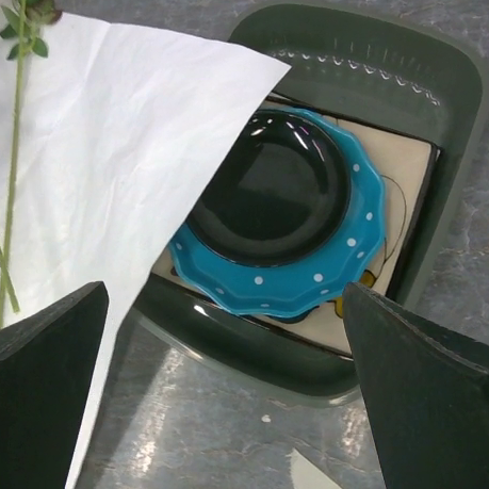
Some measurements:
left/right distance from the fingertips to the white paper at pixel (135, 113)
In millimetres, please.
left by 91
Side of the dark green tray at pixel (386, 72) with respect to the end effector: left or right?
right
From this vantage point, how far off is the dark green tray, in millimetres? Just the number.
431
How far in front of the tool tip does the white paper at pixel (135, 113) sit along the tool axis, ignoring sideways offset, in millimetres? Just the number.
289
